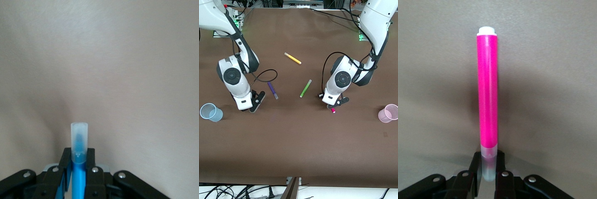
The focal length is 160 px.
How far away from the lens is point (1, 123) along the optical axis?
0.190m

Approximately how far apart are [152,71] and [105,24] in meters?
0.081

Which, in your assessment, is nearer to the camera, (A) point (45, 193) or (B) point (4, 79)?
(A) point (45, 193)

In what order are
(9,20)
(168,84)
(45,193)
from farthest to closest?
(168,84) → (9,20) → (45,193)

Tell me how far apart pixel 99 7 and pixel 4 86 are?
0.146 metres

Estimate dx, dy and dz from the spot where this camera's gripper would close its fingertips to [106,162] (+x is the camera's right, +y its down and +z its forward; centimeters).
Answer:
(2.9, 2.4, 5.2)

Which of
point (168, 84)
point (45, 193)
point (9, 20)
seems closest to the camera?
point (45, 193)

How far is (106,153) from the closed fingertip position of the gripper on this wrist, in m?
0.059

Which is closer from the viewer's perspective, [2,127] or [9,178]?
[9,178]

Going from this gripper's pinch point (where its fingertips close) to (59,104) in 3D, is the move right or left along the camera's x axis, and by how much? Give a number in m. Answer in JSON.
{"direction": "left", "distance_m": 0.030}

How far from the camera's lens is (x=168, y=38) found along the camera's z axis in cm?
20.2

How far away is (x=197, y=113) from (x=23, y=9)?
9.96 inches

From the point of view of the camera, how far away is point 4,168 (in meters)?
0.199

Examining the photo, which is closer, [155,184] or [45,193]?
[45,193]

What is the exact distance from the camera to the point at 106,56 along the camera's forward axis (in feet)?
0.641

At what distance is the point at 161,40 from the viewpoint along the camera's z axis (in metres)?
0.201

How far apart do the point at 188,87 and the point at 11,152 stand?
0.796 feet

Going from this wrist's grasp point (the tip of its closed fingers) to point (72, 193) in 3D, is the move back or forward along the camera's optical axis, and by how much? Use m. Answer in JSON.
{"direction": "back", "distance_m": 0.024}

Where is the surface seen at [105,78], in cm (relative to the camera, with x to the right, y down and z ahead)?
(0.7, -2.6, 19.9)

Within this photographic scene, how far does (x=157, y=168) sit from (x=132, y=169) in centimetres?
3.5

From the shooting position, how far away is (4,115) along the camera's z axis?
0.190 metres

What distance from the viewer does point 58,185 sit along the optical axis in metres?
0.097

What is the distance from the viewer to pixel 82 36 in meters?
0.189

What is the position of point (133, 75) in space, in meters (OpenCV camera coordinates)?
(0.042, -0.030, 0.203)

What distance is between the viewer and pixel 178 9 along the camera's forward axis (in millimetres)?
198

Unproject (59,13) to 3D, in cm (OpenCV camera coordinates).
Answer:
(-4.6, -9.9, 18.2)

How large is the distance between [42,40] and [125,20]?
0.101 m
